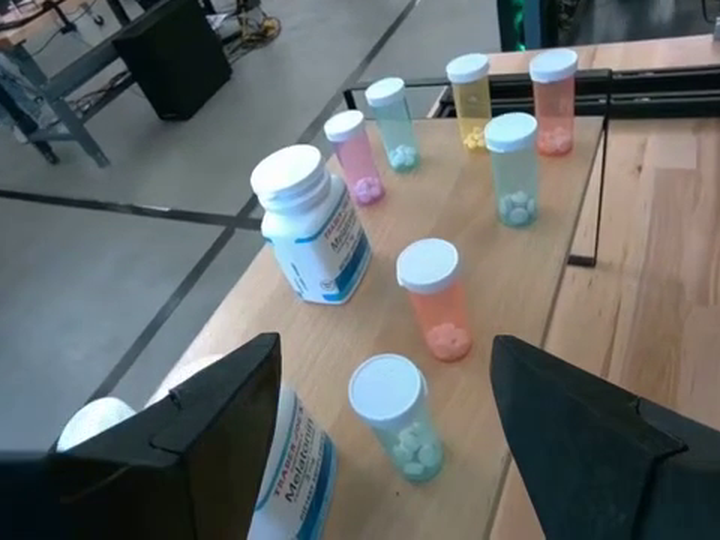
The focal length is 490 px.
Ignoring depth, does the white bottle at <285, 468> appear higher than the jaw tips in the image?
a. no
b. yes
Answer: a
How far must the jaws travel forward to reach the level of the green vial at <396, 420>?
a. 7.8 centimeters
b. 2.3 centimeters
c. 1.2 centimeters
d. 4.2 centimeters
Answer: d
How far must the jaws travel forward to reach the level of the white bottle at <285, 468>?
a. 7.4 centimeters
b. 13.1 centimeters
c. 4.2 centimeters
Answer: c
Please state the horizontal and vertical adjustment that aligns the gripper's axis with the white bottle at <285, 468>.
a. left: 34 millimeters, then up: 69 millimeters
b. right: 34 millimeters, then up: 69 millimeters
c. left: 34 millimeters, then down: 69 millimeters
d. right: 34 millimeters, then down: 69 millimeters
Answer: c
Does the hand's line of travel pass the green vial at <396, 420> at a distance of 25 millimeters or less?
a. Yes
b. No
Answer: b
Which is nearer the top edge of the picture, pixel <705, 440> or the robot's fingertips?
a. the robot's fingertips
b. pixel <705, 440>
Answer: a
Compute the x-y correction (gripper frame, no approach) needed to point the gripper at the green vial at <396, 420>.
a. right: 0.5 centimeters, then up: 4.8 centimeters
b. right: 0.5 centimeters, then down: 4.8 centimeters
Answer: b
